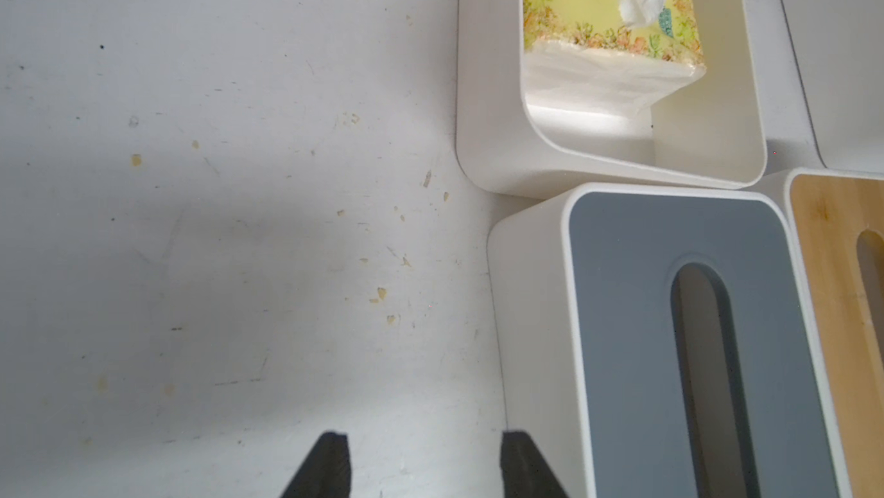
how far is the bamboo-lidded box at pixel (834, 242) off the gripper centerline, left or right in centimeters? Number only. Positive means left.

-18.6

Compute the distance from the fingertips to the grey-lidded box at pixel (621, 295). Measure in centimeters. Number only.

8.7

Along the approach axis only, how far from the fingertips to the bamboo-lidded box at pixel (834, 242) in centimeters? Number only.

10.7

